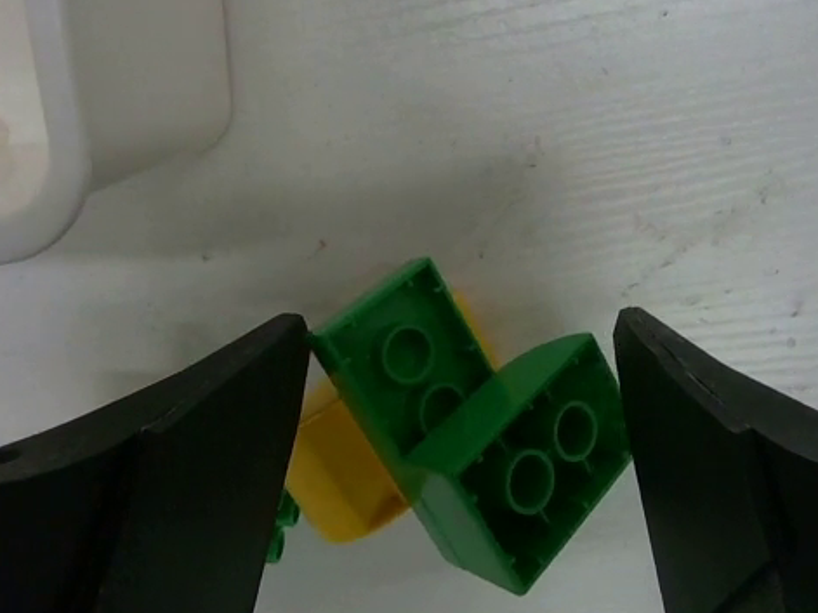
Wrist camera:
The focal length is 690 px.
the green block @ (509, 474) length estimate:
52 millimeters
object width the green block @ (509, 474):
33 millimeters
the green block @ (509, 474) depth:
130 millimeters
